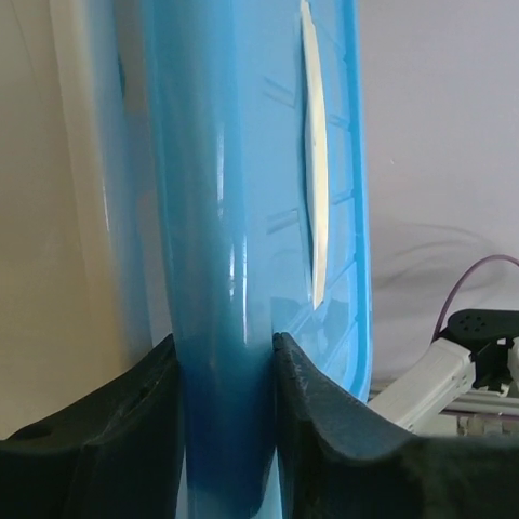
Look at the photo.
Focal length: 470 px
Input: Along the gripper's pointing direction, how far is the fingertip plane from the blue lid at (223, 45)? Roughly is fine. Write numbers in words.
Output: Two centimetres.
